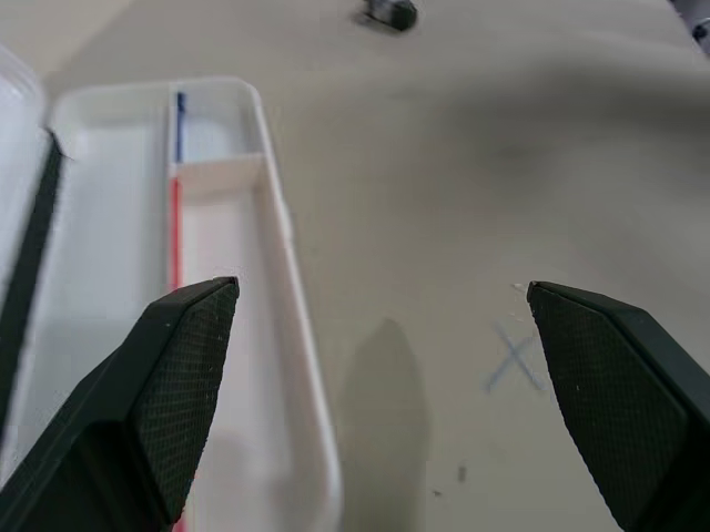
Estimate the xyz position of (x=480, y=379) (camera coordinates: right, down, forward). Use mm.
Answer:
(42, 37, 144)

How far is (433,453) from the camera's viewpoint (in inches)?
5.15

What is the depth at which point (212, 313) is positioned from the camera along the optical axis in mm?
87

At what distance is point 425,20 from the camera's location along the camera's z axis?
0.290 meters

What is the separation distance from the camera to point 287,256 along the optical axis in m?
0.162

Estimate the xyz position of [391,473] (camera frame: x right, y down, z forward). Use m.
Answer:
(0.011, 0.060, 0.127)

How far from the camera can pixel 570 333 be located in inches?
3.36

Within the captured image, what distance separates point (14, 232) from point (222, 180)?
0.078 metres

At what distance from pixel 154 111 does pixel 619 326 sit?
22.4 cm

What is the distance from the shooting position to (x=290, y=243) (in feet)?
0.546

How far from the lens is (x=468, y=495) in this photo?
122 millimetres

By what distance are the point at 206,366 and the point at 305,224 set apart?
107mm

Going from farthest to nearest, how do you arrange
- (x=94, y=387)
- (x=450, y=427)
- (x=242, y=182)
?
(x=242, y=182)
(x=450, y=427)
(x=94, y=387)

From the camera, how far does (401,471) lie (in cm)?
12.8

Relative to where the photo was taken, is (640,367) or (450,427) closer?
(640,367)

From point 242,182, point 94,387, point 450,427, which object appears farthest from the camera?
point 242,182

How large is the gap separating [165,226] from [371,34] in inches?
7.31

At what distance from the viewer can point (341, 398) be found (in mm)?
140

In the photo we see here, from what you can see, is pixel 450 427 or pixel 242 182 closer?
pixel 450 427

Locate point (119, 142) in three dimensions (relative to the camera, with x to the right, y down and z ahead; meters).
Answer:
(-0.111, -0.060, 0.205)

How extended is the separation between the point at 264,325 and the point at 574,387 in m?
0.104

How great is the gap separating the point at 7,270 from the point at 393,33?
9.66 inches

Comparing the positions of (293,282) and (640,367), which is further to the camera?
(293,282)
